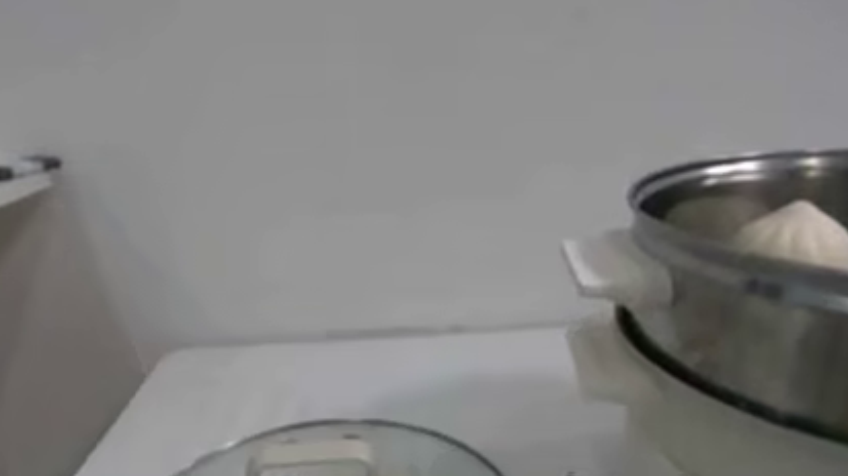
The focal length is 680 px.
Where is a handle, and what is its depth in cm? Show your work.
Location: (619, 275)
Endpoints: (572, 276), (662, 266)
Span in the image = sqrt((662 - 572)^2 + (276 - 266)^2) = 91 px
Real span: about 4.4 cm
Distance from the camera = focal length * real span / span in the image = 680 * 4.4 / 91 = 32.9 cm
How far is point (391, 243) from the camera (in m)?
0.736
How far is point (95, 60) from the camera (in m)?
0.674
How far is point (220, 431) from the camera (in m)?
0.600
